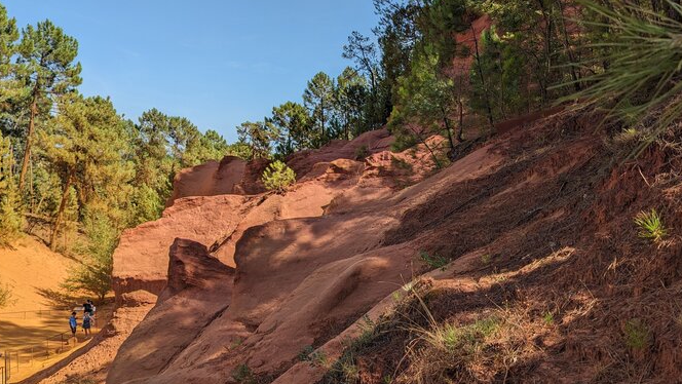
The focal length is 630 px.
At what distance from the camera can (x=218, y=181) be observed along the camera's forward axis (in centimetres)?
3743

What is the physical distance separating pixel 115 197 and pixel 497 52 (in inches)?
1568

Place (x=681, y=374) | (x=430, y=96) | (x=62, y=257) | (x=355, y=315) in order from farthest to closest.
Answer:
(x=62, y=257), (x=430, y=96), (x=355, y=315), (x=681, y=374)

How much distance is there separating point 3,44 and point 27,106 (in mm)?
7364

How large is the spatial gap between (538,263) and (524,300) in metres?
0.96

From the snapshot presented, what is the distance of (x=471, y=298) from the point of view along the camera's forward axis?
6150 mm

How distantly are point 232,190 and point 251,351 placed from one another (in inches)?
1034

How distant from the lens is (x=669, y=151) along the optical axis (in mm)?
6411

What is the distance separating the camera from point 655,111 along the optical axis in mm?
7284

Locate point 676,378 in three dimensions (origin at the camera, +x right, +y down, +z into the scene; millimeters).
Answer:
(2078, 1156, 3930)

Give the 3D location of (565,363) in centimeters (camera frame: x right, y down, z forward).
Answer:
(163, 125, 460)

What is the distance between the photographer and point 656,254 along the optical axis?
5087 millimetres

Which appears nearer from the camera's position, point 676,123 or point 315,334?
point 676,123

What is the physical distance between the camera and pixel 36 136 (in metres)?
54.1

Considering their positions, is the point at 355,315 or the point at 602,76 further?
the point at 355,315

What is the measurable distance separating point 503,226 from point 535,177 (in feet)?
6.28

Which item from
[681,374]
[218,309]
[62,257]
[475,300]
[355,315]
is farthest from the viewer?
[62,257]

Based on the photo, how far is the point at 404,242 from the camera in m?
11.4

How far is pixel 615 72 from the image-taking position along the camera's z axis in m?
2.82

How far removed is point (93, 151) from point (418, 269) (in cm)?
4370

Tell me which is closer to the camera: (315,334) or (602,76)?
(602,76)

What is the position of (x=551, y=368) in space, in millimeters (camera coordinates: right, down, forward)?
(1528, 1282, 4598)

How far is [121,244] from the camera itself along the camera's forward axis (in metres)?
26.9
